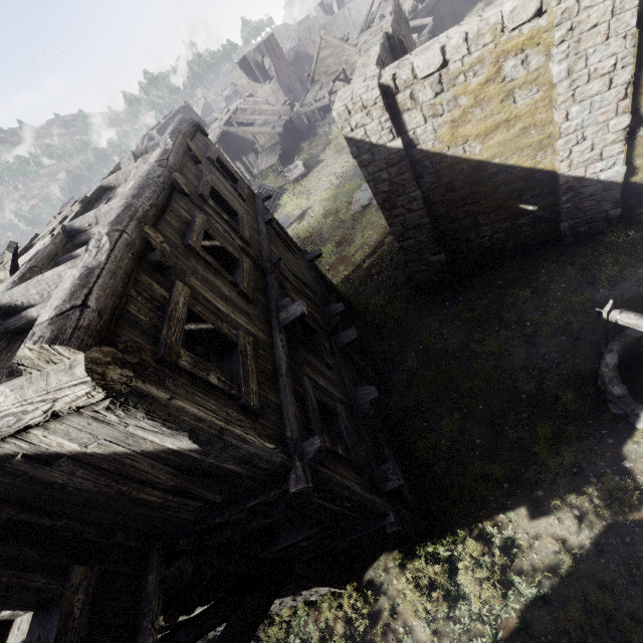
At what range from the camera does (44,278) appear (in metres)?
4.21

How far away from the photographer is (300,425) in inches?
177

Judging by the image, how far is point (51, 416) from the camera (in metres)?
2.59

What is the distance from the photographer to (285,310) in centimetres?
620

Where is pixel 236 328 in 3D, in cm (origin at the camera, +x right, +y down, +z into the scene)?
(-128, 10, 486)

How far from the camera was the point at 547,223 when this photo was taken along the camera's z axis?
9914 millimetres

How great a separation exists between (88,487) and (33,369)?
5.32 ft

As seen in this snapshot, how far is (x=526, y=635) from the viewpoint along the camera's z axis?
210 inches

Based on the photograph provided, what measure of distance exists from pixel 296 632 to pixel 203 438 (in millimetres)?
7429

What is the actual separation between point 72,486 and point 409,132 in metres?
9.93

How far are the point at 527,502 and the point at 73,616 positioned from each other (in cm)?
756

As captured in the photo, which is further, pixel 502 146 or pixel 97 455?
pixel 502 146

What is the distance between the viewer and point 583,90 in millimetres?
7008

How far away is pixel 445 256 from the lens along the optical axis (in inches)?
449

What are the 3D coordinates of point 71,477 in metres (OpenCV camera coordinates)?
(-2.49, 1.56, 3.20)

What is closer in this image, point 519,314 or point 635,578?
point 635,578

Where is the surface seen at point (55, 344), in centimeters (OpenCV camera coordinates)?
(-199, 17, 240)

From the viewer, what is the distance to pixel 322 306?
10016 millimetres

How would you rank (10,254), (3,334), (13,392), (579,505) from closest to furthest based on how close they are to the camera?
(13,392), (3,334), (10,254), (579,505)

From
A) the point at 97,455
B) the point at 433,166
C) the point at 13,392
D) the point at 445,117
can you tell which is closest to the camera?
the point at 13,392

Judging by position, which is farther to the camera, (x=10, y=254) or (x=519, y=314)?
(x=519, y=314)

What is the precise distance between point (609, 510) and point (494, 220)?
797 cm

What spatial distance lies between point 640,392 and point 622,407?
0.63 metres
